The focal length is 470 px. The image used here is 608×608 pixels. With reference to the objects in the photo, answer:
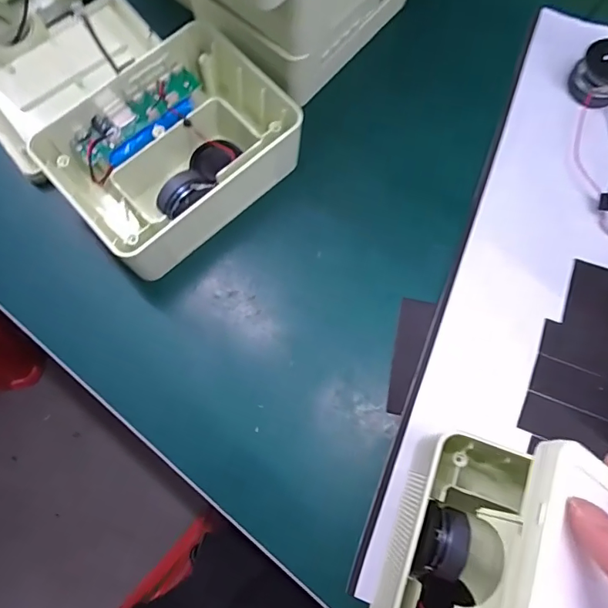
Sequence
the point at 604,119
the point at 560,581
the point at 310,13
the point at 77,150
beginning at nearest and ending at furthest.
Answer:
the point at 560,581
the point at 310,13
the point at 77,150
the point at 604,119

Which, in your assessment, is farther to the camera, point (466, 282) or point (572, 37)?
point (572, 37)

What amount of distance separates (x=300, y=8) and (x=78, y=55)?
0.169m

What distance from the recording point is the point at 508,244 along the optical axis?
318mm

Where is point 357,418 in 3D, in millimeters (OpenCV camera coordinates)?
(46, 99, 402)

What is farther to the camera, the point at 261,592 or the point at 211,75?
the point at 261,592

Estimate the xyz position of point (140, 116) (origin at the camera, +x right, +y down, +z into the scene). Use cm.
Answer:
(-10.7, -12.2, 30.1)

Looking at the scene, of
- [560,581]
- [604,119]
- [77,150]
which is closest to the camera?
[560,581]

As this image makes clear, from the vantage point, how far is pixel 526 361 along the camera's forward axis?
0.295m

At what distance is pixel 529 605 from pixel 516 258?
0.709ft

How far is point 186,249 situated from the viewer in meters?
0.302

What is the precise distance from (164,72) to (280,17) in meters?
0.089

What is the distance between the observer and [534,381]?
292mm

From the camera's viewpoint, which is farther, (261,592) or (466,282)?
(261,592)

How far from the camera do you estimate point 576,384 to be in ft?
0.951

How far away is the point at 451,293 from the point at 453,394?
0.065 meters

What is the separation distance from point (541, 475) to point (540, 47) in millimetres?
327

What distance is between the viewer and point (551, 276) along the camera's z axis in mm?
313

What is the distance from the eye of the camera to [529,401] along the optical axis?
0.948 ft

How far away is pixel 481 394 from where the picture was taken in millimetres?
291

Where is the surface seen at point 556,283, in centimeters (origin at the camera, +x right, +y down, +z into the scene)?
(16.5, -1.3, 31.2)

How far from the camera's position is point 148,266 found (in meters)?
0.282

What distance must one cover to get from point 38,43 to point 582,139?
1.282 ft
